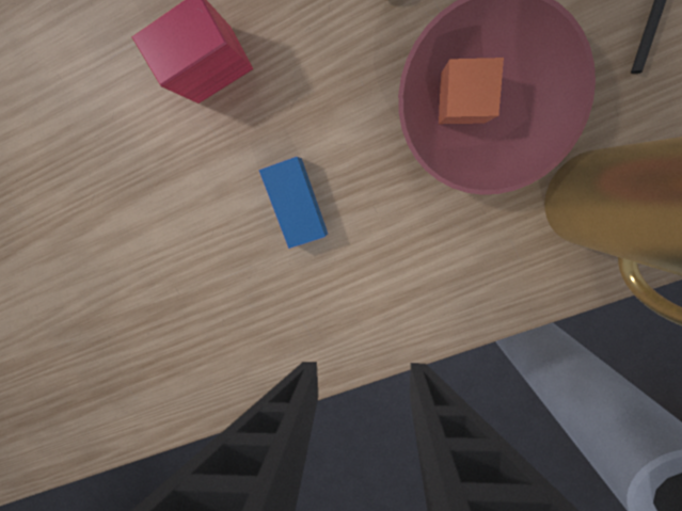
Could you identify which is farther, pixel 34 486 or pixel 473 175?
pixel 34 486

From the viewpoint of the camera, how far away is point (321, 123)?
221 mm

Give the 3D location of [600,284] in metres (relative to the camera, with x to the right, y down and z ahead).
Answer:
(0.201, 0.022, 0.228)

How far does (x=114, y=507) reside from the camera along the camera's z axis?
153.1 centimetres

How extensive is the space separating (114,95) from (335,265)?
206mm

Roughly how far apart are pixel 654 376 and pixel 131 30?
173.3 cm

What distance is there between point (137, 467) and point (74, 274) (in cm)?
167.7

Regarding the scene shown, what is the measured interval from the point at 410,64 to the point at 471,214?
4.38 inches

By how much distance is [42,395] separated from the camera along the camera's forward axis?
0.304 m

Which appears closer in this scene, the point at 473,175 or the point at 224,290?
the point at 473,175

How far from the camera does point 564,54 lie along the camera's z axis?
181 millimetres

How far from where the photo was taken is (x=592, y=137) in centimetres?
20.5

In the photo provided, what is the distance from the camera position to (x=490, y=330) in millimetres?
245

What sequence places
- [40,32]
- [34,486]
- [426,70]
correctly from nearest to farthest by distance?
[426,70] < [40,32] < [34,486]

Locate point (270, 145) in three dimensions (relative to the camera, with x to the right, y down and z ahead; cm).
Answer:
(-5.2, -8.2, 22.9)

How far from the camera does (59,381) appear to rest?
29.8 centimetres

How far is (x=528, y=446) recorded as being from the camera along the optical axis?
1.242m
